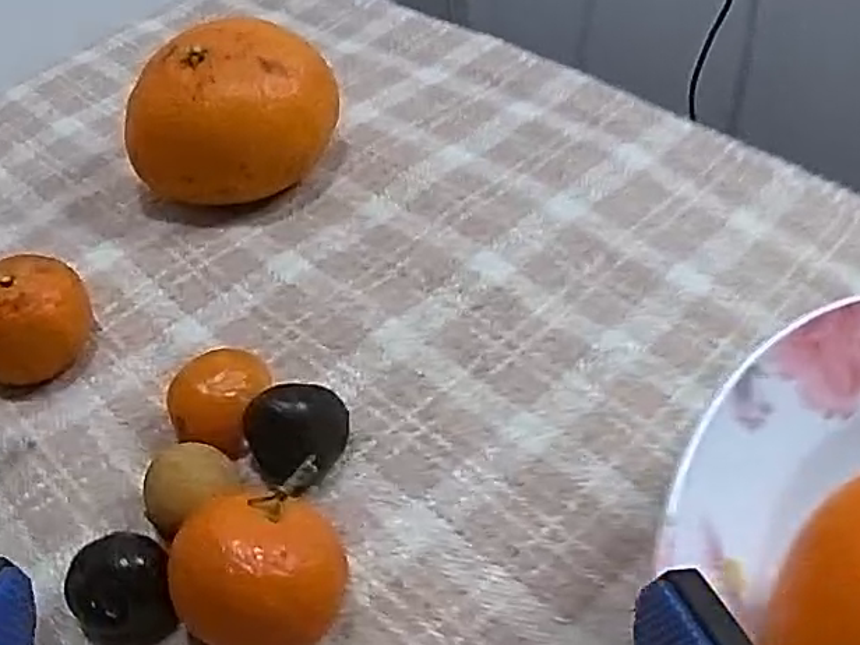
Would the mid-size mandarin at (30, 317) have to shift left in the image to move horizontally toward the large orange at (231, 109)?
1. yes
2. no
2. no
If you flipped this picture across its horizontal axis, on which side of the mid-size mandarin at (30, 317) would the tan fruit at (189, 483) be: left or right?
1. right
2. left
1. right
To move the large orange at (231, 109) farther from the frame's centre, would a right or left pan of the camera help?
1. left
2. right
2. right
